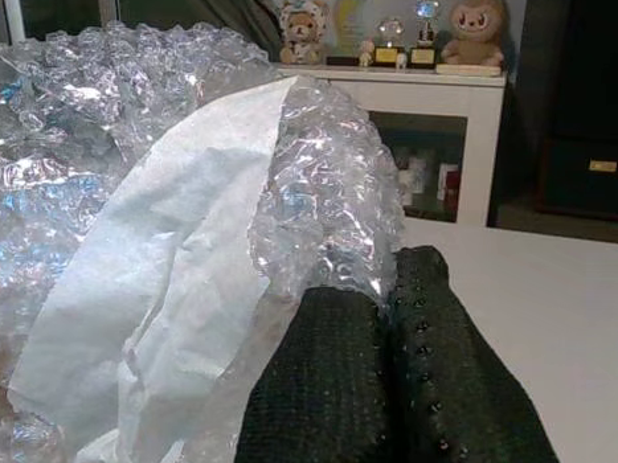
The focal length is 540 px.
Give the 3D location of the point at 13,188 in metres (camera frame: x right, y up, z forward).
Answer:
(-0.073, 0.011, 0.136)

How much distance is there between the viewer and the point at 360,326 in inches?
2.83

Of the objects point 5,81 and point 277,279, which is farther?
point 5,81

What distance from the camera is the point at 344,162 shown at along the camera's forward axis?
10.7 centimetres

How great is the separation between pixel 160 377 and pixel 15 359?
1.72 inches

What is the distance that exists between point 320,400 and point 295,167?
0.059 meters

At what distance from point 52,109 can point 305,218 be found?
0.079m

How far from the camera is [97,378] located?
124mm

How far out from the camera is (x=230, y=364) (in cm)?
10.5

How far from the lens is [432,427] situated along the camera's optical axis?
0.192ft

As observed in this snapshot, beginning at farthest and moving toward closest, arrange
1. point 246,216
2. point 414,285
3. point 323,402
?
point 246,216
point 414,285
point 323,402

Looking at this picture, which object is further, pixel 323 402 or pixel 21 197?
pixel 21 197

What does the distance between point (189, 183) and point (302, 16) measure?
1309 millimetres

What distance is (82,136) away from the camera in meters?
0.136

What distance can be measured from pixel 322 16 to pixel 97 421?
52.03 inches

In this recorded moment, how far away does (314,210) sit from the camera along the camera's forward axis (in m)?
0.102

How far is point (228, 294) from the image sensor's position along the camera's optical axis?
106mm

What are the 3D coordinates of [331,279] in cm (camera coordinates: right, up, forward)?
(0.4, -0.8, 8.9)

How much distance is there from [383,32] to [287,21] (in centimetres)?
24.2

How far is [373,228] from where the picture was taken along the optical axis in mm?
95

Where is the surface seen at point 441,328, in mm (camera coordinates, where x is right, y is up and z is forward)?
(18, -13, 70)

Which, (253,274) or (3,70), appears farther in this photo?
(3,70)

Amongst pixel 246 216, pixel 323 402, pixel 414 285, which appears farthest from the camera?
pixel 246 216
